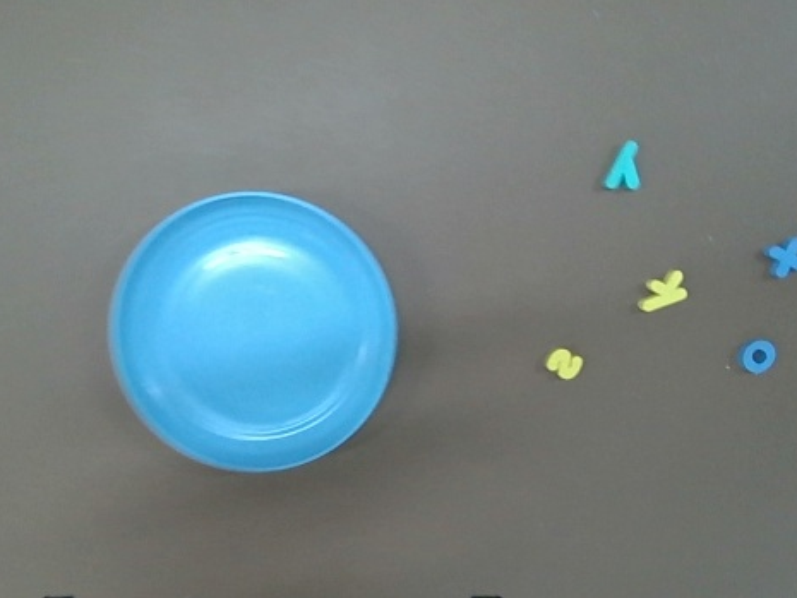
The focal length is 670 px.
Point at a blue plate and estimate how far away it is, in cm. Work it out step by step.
Location: (252, 310)
Edges: (110, 331), (396, 331)
Size in pixels = 396 − 110 = 286 px
True size ≈ 19.8 cm
Depth = focal length × true size / size in pixels = 670 × 19.8 / 286 = 46.4 cm
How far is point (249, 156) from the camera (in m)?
0.463
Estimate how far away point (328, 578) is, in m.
0.525
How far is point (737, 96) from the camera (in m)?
0.462
